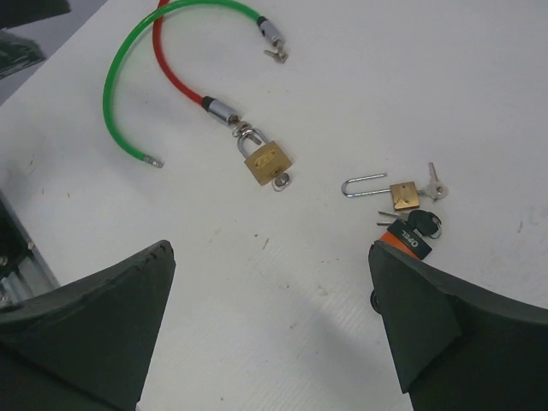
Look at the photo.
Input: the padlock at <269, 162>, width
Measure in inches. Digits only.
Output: 1.8
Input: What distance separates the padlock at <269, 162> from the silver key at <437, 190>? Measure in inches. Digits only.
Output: 7.6
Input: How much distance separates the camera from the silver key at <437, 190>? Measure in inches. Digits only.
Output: 14.1
